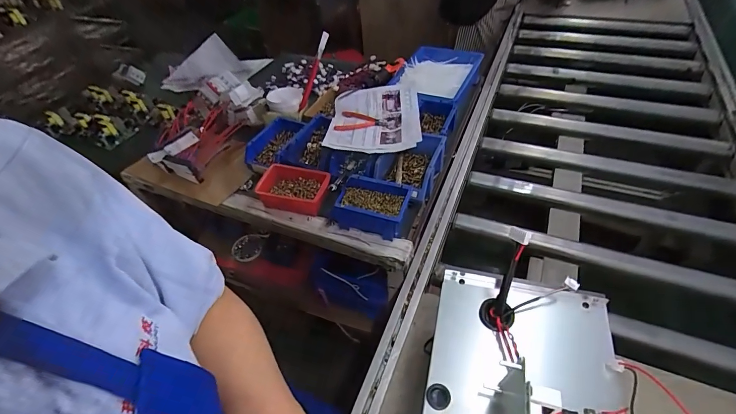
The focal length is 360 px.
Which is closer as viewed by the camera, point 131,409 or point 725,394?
point 131,409

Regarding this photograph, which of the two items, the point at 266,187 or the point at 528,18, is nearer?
the point at 266,187

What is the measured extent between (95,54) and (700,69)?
233.6cm

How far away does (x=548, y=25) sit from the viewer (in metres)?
1.429

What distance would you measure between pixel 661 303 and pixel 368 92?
827mm

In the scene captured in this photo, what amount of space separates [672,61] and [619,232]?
0.627 meters

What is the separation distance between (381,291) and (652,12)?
5.253ft

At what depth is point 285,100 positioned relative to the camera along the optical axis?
38.83 inches

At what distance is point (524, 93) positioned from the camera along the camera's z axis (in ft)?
3.850

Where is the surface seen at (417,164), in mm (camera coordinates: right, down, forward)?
(117, -99, 854)

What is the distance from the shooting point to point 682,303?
70.6 centimetres

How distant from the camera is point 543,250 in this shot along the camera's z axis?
0.769m

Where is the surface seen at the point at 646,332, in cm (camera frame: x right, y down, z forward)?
(46.4, 21.0, 60.5)

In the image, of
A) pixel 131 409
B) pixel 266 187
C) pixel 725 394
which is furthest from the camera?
pixel 266 187

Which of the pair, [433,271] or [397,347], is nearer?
[397,347]

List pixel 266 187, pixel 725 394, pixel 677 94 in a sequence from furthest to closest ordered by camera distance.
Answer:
pixel 677 94
pixel 266 187
pixel 725 394

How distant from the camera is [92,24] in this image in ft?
5.132

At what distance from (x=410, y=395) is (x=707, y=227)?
0.705 metres

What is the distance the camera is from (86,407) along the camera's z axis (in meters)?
0.180

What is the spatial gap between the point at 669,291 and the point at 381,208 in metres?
0.586

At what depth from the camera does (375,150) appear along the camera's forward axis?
809 mm

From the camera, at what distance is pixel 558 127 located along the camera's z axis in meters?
1.042

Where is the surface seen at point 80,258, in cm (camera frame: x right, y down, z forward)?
(-15.8, 2.8, 19.9)
